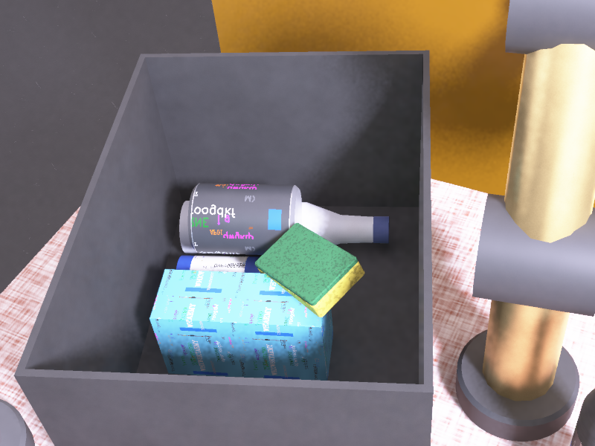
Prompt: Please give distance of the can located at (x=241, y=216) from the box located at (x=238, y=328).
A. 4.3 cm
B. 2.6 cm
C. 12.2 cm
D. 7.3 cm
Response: C

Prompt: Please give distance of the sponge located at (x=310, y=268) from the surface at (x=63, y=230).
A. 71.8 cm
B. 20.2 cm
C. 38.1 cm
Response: C

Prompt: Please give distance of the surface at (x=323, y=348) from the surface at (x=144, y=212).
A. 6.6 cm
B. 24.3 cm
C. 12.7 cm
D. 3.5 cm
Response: B

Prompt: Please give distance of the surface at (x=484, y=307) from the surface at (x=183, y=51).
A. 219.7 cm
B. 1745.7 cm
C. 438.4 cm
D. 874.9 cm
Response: A

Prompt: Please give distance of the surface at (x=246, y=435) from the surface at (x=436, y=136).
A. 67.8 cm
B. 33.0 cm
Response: A

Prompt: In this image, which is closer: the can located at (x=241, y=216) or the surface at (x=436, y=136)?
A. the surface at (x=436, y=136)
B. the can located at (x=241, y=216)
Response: B

